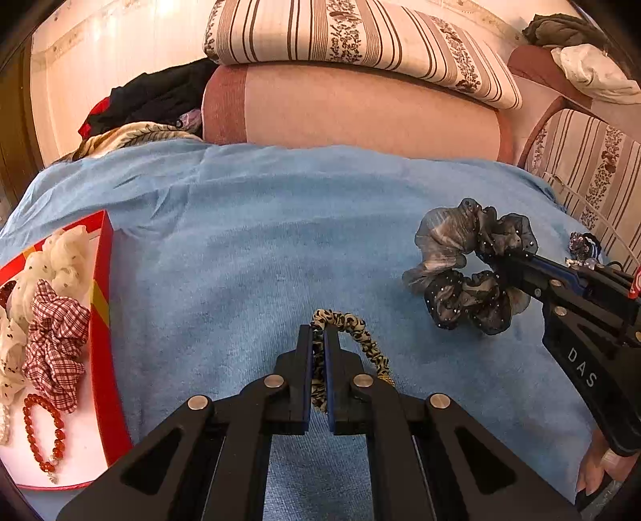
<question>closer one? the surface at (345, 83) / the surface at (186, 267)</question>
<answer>the surface at (186, 267)</answer>
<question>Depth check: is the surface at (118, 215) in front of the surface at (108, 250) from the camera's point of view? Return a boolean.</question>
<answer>false</answer>
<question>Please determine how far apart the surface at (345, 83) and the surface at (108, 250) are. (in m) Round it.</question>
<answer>~0.47 m</answer>
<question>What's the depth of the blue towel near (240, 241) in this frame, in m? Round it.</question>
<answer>~0.20 m</answer>
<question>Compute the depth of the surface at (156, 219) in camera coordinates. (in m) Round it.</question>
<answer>~0.22 m</answer>
